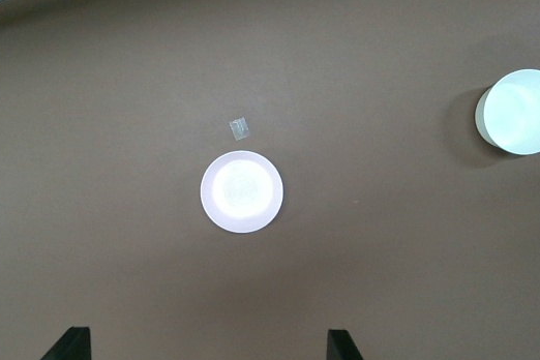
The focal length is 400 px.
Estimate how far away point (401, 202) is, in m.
0.613
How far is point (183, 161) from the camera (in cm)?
62.1
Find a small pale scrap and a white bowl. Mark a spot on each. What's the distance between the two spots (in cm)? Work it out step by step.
Small pale scrap: at (240, 129), depth ≈ 61.5 cm
White bowl: at (518, 116), depth ≈ 59.2 cm
Gap in the image plane ≈ 41.5 cm
Depth gap = 61.5 − 59.2 = 2.3 cm
Straight-line distance = √(gap in the image plane² + depth gap²) = √(41.5² + 2.3²) = 41.6 cm
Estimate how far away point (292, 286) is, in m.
0.627
